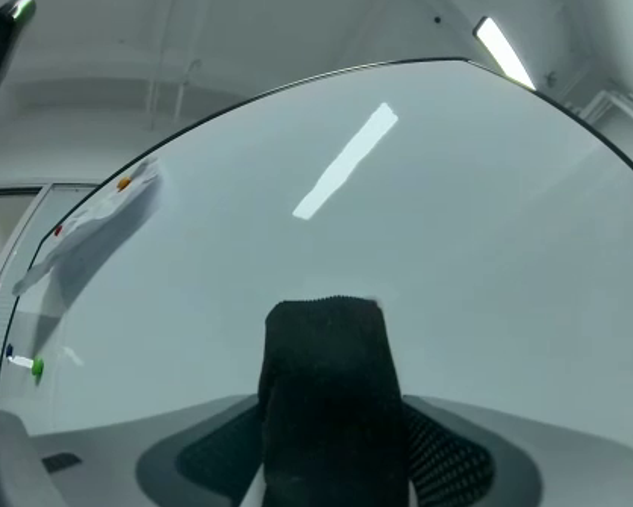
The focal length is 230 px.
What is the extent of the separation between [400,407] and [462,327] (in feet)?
0.198

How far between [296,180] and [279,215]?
0.046 metres

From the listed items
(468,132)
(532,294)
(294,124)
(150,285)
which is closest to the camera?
(532,294)

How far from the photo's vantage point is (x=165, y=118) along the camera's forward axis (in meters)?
1.657

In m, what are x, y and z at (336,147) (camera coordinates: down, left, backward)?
(-0.113, -0.021, -0.237)

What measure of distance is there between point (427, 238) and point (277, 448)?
0.485ft

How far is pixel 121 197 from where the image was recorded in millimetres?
270

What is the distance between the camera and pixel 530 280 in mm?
111

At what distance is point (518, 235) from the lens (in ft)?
0.429

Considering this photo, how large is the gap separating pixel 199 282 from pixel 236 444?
13.6 centimetres

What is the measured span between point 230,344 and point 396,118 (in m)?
0.291

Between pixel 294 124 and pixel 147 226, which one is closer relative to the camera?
pixel 147 226

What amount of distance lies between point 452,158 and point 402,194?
74mm

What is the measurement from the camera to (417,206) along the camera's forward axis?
0.541 ft

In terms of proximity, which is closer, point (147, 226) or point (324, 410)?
point (324, 410)

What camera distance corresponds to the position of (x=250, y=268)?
0.168m

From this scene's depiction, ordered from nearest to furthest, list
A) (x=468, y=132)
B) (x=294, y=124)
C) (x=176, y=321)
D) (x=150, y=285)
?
1. (x=176, y=321)
2. (x=150, y=285)
3. (x=468, y=132)
4. (x=294, y=124)

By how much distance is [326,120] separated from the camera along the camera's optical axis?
28.5 cm

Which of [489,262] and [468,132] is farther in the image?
[468,132]

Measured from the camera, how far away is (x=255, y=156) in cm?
26.9

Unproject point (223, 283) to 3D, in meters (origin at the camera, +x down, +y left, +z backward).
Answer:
(0.022, 0.070, -0.166)

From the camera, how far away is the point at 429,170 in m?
0.187

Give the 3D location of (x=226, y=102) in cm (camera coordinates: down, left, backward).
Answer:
(-134.9, 79.0, -182.1)
